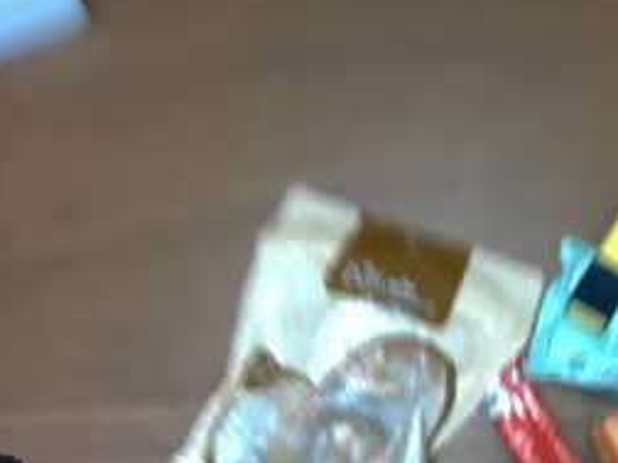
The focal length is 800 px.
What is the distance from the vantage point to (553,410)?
0.422 metres

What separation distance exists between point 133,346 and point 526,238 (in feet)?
0.762

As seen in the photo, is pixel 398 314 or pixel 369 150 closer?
pixel 398 314

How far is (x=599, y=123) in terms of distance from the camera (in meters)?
0.463

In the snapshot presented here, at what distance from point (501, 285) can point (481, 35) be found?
0.163 metres

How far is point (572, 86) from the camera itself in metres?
0.472

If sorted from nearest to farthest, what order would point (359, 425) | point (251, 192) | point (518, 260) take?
point (359, 425)
point (518, 260)
point (251, 192)

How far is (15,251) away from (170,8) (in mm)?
180

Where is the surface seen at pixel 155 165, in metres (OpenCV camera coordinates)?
(-0.091, -0.041, 0.499)

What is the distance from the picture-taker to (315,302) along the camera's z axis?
0.432 metres

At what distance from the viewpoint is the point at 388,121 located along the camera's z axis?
1.590 feet

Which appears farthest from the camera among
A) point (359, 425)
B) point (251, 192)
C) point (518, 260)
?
point (251, 192)

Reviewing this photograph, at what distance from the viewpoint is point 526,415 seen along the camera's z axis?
1.357 ft

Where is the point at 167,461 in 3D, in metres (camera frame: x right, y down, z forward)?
(-0.074, 0.125, 0.449)

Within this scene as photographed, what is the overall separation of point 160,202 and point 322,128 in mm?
106

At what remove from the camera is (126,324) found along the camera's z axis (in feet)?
1.555

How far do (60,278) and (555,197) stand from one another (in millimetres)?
294

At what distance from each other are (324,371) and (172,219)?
137 millimetres

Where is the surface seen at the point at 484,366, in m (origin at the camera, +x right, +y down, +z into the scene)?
(0.094, 0.072, 0.418)

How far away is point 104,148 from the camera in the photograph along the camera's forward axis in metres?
0.508

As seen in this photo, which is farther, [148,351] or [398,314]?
[148,351]

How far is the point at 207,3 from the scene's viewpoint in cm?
52.7

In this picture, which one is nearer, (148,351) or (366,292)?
(366,292)
